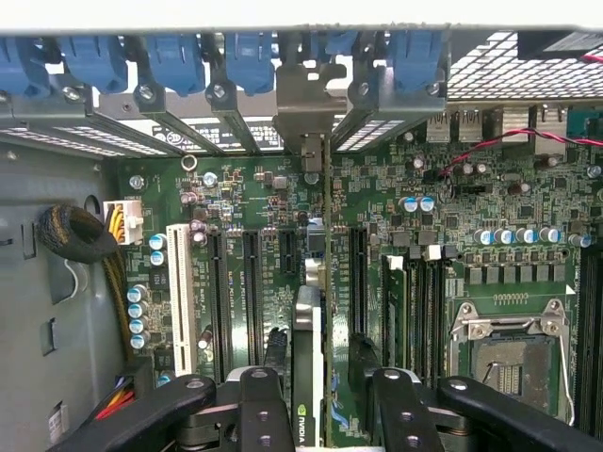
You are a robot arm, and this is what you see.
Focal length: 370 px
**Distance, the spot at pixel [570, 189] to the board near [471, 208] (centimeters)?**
about 6 centimeters

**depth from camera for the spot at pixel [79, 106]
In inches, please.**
about 4 inches

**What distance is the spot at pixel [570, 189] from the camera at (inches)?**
about 9 inches

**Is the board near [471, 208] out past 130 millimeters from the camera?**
yes

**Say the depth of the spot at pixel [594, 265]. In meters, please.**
about 0.23 meters

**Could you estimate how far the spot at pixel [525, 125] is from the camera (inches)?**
about 8 inches

